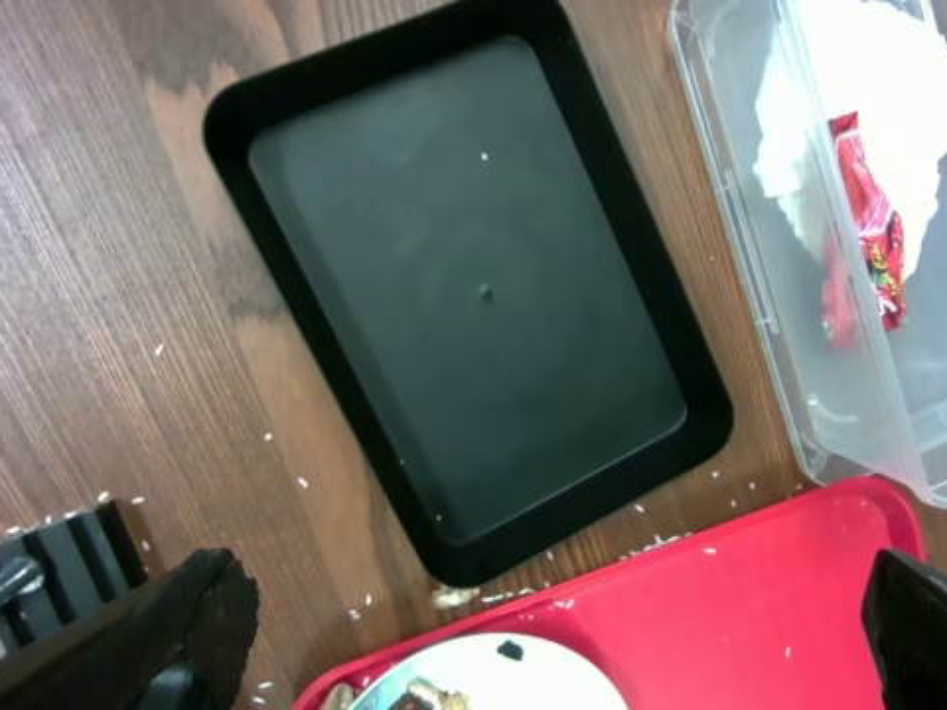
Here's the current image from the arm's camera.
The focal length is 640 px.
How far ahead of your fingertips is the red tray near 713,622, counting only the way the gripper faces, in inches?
8.5 inches along the approach axis.
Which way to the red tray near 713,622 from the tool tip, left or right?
Right!
